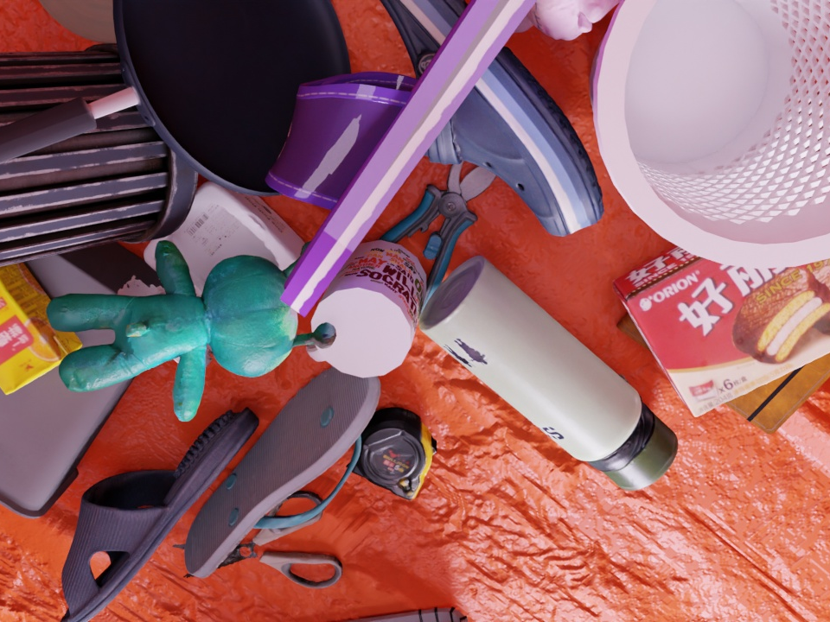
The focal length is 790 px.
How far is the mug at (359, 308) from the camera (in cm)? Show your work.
Opposite edges: (399, 244), (344, 373)
True size across the view: about 11.0 cm
Size in pixels = sqrt((399 - 344)^2 + (373 - 244)^2) = 140 px
Depth = focal length * true size / size in pixels = 790 * 11.0 / 140 = 62.1 cm
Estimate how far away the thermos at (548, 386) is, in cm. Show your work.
Opposite edges: (440, 284), (664, 475)
True size across the view: about 23.8 cm
Size in pixels = sqrt((664 - 440)^2 + (475 - 284)^2) = 294 px
Depth = focal length * true size / size in pixels = 790 * 23.8 / 294 = 64.0 cm
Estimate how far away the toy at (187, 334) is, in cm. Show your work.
Opposite edges: (67, 389), (292, 266)
True size across the view: about 17.7 cm
Size in pixels = sqrt((292 - 67)^2 + (389 - 266)^2) = 256 px
Depth = focal length * true size / size in pixels = 790 * 17.7 / 256 = 54.6 cm
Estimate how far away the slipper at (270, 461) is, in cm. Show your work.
Opposite edges: (359, 377), (193, 576)
True size across the view: about 22.8 cm
Size in pixels = sqrt((359 - 193)^2 + (576 - 377)^2) = 259 px
Depth = focal length * true size / size in pixels = 790 * 22.8 / 259 = 69.5 cm
